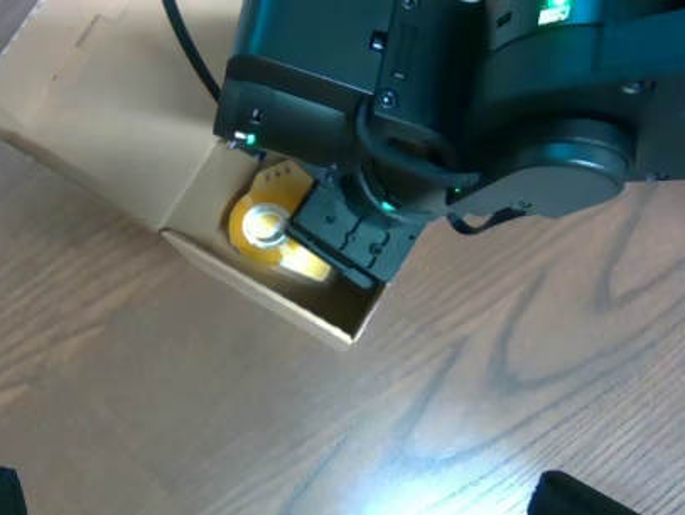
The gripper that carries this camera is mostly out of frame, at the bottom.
Horizontally, the box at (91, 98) is offset from the gripper to the left.
